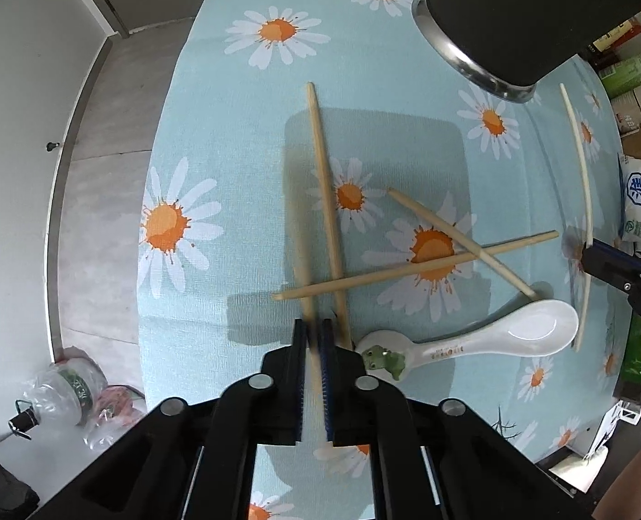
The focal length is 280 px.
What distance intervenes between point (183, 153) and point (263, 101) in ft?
0.160

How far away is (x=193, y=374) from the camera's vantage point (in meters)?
0.122

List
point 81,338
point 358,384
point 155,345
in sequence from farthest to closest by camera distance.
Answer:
point 81,338 → point 155,345 → point 358,384

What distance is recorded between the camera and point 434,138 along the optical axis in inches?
5.41

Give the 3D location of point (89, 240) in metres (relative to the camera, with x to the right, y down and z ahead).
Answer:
(-0.986, -0.083, 0.904)

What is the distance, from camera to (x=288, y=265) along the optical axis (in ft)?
0.419

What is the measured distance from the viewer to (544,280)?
147mm

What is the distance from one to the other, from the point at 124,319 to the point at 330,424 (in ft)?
3.916

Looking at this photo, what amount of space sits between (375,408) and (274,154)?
115 millimetres

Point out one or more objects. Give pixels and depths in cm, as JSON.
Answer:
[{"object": "spoon", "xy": [483, 341], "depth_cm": 13.4}, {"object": "tablecloth", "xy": [228, 145], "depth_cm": 12.5}]

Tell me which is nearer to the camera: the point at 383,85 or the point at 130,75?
the point at 383,85

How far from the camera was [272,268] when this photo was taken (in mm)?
127

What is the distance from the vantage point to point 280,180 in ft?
0.418

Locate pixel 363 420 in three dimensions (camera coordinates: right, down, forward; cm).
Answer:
(1.2, 4.5, 6.9)

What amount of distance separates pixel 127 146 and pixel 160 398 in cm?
122.5

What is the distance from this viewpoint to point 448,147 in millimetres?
138

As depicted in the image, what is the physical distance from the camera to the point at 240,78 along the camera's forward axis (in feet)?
0.411
